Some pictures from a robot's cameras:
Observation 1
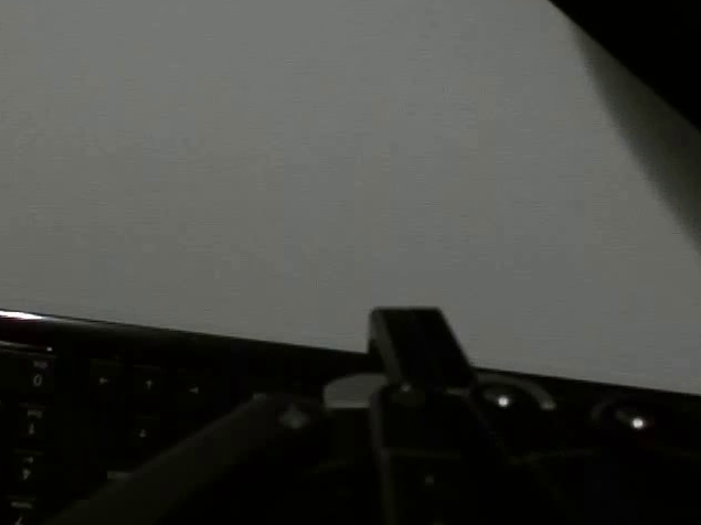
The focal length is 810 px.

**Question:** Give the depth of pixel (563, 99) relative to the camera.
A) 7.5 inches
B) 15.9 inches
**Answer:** B)

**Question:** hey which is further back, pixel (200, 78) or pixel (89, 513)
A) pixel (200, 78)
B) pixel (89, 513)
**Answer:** A)

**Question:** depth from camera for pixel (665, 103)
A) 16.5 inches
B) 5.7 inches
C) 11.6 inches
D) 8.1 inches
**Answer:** A)

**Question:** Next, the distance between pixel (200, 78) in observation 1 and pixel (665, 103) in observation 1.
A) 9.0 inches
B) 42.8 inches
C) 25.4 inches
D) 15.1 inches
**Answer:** A)

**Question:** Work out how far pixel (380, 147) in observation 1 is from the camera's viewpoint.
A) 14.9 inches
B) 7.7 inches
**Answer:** A)

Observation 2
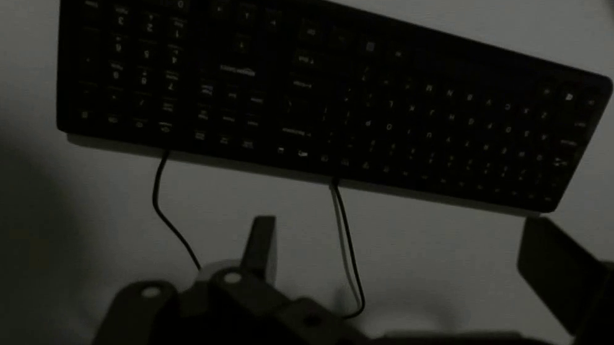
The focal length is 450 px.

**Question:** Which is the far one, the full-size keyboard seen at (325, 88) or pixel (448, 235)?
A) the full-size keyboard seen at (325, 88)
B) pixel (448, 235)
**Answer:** B)

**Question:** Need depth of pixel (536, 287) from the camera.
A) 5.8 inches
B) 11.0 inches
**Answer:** A)

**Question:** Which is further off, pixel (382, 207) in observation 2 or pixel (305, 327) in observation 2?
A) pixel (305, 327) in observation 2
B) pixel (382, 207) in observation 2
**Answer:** B)

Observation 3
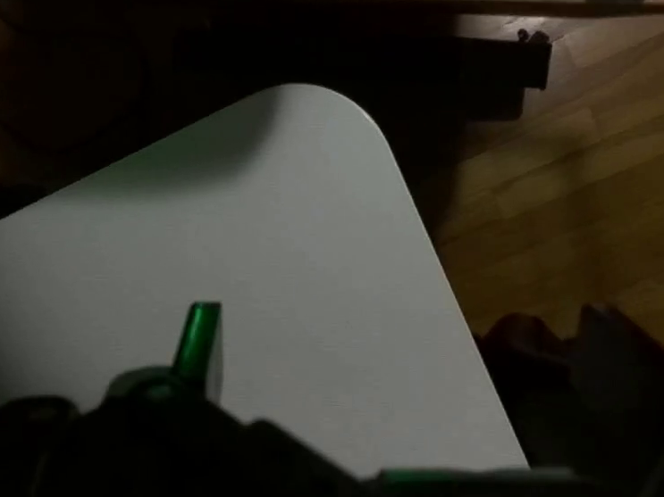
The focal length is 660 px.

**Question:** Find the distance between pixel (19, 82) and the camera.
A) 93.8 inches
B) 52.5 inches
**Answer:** B)

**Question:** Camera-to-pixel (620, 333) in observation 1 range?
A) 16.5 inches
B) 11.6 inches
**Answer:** A)

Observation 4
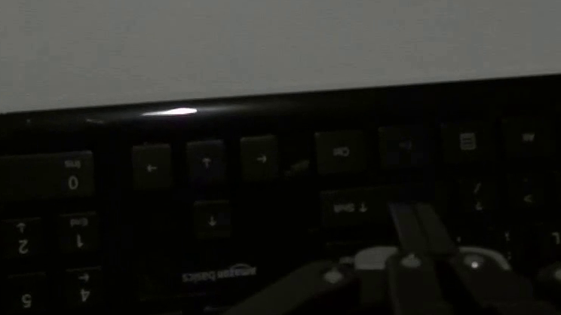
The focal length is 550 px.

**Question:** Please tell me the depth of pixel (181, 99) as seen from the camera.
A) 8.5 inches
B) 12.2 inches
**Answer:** A)

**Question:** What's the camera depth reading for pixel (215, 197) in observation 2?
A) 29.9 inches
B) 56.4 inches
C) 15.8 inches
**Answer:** C)

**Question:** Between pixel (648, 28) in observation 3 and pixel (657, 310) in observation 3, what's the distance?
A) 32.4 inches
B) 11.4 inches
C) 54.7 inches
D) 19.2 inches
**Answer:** D)

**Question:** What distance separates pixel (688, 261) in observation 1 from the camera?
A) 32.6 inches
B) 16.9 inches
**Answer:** B)

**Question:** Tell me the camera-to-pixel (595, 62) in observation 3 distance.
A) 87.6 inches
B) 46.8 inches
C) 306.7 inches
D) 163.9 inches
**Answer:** B)

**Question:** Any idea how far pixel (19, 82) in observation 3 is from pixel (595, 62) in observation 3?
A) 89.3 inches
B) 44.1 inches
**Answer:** B)

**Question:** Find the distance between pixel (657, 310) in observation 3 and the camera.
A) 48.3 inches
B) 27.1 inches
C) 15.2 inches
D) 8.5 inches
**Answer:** A)

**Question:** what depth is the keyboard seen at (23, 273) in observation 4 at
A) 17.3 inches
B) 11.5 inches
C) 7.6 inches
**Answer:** C)

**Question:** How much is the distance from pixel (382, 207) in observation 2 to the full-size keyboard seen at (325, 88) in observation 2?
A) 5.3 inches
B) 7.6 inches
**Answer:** A)

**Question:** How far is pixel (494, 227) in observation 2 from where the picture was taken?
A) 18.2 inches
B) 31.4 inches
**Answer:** A)

